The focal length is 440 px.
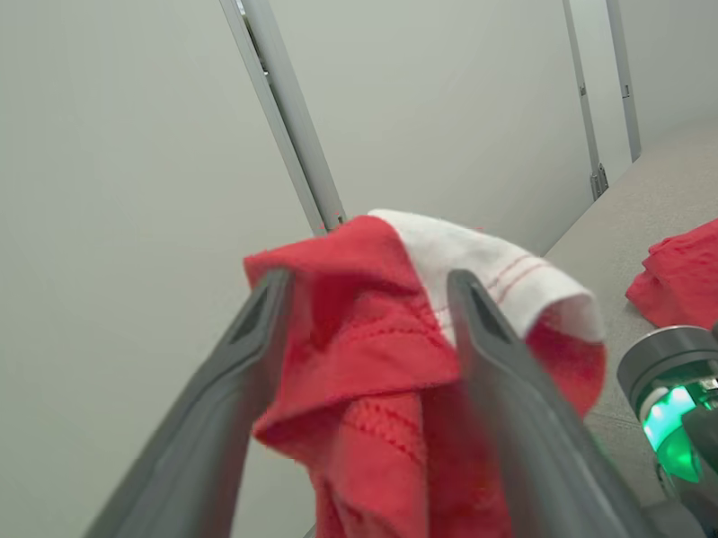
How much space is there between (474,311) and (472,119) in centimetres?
99.0

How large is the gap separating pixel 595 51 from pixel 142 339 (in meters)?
1.466

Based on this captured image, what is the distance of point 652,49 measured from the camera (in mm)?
1165

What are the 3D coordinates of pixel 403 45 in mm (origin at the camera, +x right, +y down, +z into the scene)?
(89, -436, 830)

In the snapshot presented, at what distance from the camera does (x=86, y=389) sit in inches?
20.30

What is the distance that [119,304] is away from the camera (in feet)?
1.755

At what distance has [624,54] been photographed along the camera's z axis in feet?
4.012

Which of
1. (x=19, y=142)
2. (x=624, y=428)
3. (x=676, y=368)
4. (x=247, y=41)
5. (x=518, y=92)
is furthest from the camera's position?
(x=518, y=92)

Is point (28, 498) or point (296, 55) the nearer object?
point (28, 498)

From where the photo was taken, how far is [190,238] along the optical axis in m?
0.589

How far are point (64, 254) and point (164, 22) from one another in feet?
1.025

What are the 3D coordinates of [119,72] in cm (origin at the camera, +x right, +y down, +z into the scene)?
(-28.5, -23.5, 52.1)

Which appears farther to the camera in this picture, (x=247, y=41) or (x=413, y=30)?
(x=413, y=30)

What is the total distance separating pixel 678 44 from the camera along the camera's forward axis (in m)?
1.104

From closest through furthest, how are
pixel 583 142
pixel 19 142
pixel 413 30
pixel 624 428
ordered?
pixel 624 428 → pixel 19 142 → pixel 413 30 → pixel 583 142

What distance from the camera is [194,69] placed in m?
0.579

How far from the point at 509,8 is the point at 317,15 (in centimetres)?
63.9

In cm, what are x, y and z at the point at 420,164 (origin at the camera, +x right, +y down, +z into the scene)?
(12.6, -21.1, 87.6)

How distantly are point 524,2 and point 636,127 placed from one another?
541mm

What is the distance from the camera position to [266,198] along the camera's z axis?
0.660 metres

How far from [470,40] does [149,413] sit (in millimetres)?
959

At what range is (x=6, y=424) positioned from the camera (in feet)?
1.533

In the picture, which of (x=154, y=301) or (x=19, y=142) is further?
(x=154, y=301)
